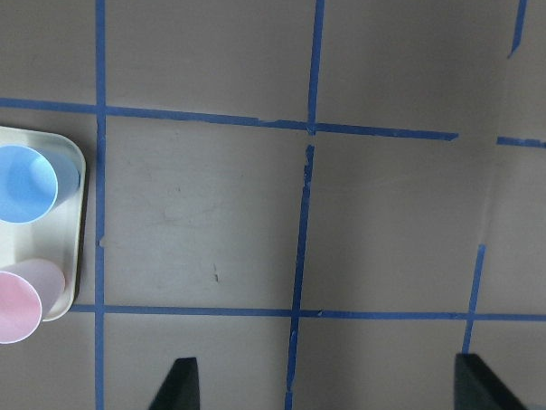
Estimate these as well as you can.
Prompt: Assuming the gripper does not move, does the light-blue cup at (39, 178) need to slide leftward to line up with it? Write 1 for yes and 0 for no.
Response: 0

Prompt: If I jog the gripper right, will it be heading toward the tray at (52, 237)? Write 1 for yes and 0 for no.
Response: 0

